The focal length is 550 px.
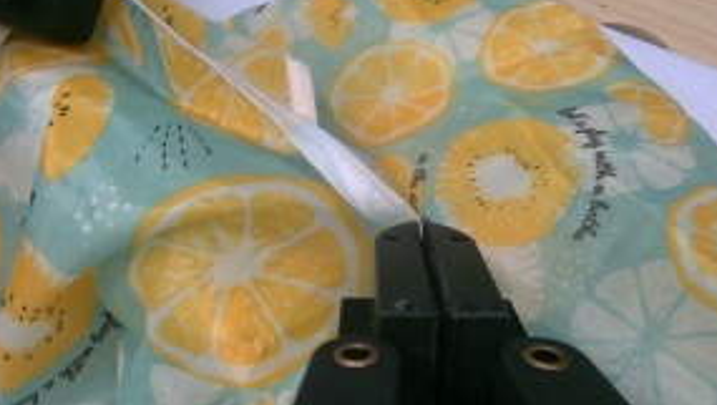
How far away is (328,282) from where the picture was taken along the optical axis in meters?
0.125

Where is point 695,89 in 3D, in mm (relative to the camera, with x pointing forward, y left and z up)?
(226, -140, 47)

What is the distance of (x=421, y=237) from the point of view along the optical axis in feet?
0.363

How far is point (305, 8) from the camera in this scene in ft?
0.802

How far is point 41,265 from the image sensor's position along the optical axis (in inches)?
4.36

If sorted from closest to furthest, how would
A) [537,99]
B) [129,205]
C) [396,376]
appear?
1. [396,376]
2. [129,205]
3. [537,99]

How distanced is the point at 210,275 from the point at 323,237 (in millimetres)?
26

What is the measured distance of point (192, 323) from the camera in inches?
4.66

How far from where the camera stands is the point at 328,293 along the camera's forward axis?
124mm

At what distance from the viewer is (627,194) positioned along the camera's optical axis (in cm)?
16.1

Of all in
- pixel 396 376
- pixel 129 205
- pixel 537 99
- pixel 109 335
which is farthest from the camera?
pixel 537 99

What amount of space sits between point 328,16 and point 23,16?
0.137 m

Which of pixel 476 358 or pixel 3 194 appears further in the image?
pixel 3 194

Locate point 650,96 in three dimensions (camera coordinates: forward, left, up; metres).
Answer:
(0.185, -0.099, 0.036)

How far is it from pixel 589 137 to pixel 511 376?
13.4 cm

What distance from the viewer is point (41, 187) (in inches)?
4.37

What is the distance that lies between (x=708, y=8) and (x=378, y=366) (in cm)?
30.3

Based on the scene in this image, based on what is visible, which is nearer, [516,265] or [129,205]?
[129,205]

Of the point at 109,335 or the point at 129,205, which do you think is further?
the point at 109,335

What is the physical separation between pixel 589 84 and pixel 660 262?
0.075m

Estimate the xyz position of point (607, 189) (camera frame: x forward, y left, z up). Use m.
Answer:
(0.165, -0.076, 0.004)

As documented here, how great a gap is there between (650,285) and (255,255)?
0.106 metres

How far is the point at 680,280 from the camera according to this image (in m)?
0.144
